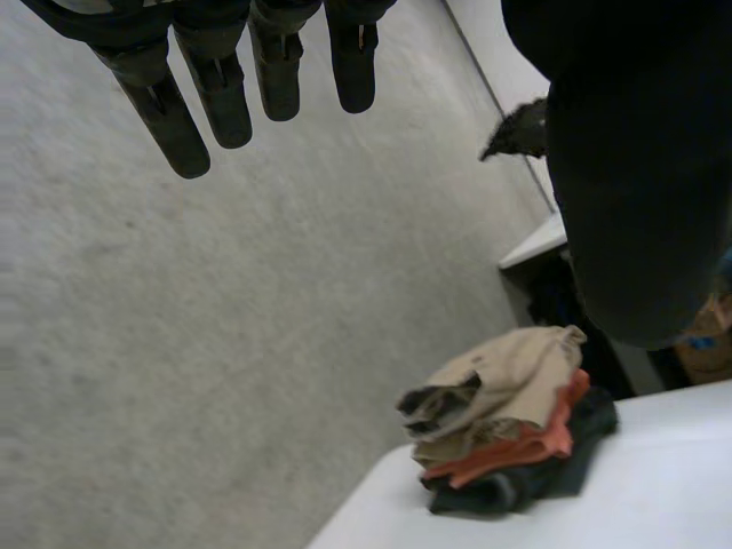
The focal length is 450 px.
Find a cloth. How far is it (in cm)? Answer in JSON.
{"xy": [507, 378], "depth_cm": 53.0}
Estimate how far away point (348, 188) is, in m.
1.189
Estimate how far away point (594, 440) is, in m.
0.570
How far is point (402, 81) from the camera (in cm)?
171.0
